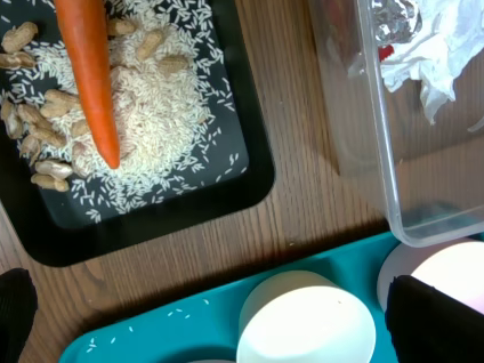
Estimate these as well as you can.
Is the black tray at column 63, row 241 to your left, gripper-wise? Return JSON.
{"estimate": true}

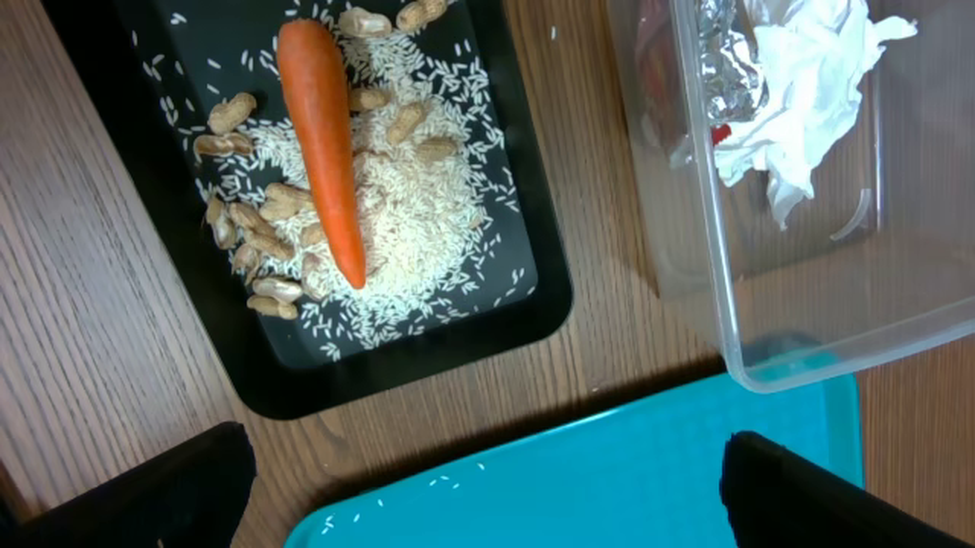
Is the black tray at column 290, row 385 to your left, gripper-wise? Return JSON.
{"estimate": true}

